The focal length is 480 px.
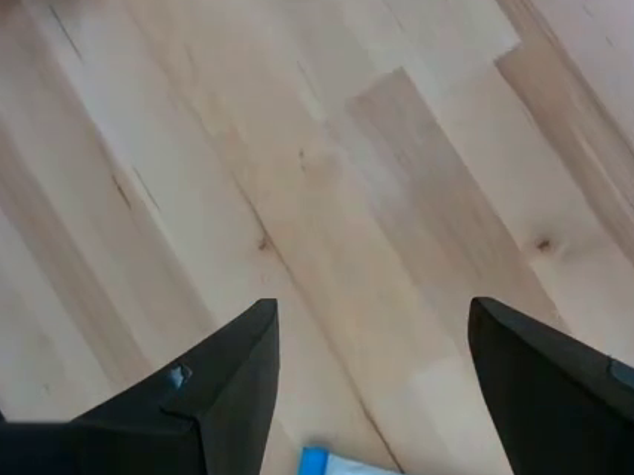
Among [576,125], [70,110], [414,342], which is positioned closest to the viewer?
[576,125]

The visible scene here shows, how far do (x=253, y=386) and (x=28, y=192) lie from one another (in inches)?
8.79

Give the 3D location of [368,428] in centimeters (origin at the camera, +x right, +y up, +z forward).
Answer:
(2.4, -8.7, 21.9)

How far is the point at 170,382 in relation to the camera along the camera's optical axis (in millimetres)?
68

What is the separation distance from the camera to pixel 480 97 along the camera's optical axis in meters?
0.192

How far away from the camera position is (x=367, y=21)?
20.1 centimetres

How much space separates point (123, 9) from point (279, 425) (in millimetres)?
208

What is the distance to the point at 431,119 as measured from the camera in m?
0.198

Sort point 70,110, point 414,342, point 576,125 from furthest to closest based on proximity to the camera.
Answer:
point 70,110
point 414,342
point 576,125

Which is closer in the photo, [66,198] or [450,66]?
[450,66]

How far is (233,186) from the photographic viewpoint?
8.81 inches

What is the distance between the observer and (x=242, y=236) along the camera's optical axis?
225mm

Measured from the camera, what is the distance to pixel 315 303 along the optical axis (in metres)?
0.219

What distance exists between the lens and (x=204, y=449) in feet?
0.200

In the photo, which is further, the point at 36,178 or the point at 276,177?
the point at 36,178

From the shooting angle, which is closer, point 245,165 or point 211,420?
point 211,420

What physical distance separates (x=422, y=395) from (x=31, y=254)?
0.208 metres

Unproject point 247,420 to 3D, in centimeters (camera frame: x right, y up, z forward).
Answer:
(-1.1, -3.0, 7.9)

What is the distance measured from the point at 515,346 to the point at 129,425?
62 millimetres

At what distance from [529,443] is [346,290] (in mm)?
138

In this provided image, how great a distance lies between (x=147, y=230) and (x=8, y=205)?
8.1 centimetres

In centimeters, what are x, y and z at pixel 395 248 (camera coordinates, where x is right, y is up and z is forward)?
(3.4, -0.5, 20.7)

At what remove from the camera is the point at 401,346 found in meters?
0.211
